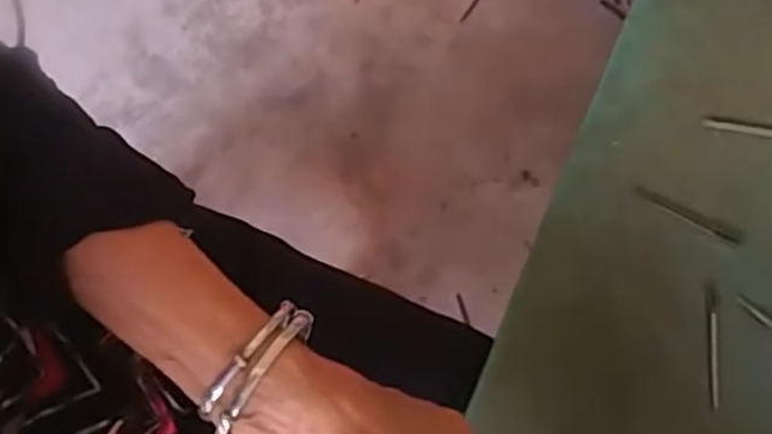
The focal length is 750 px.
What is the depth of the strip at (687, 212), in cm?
44.8
